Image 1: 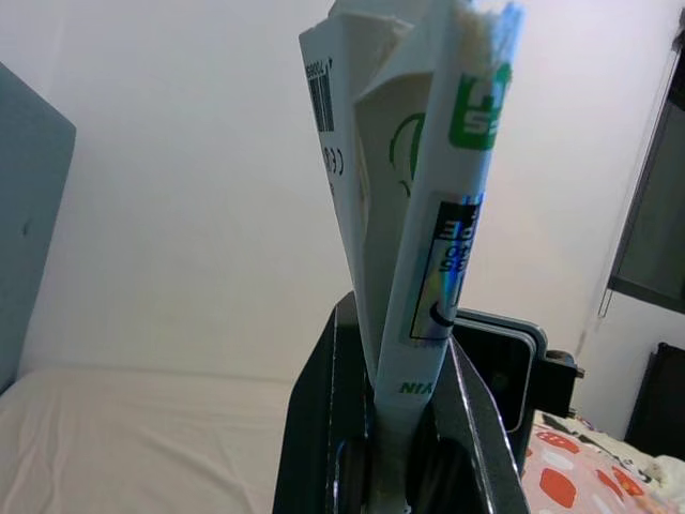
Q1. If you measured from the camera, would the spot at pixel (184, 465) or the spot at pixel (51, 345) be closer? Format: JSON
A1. {"estimate": "spot at pixel (184, 465)"}

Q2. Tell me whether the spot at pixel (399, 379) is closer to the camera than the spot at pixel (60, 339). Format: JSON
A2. {"estimate": true}

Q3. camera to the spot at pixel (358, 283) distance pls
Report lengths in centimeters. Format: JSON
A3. {"estimate_cm": 6.6}

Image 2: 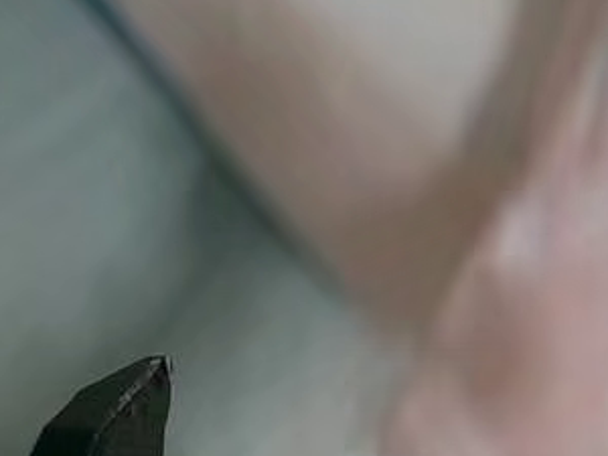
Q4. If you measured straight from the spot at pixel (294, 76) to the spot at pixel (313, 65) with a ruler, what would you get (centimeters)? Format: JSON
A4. {"estimate_cm": 2.0}

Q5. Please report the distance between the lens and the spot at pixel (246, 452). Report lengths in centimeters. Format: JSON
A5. {"estimate_cm": 66.1}

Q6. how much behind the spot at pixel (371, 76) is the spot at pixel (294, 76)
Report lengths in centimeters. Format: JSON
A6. {"estimate_cm": 4.9}

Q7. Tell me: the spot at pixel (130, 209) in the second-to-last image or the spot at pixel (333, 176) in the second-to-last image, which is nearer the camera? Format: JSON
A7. {"estimate": "spot at pixel (333, 176) in the second-to-last image"}

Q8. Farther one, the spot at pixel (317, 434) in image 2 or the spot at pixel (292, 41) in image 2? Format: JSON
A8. {"estimate": "spot at pixel (317, 434) in image 2"}

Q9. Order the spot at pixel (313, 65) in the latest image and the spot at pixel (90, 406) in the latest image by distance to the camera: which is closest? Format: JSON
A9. {"estimate": "spot at pixel (90, 406) in the latest image"}

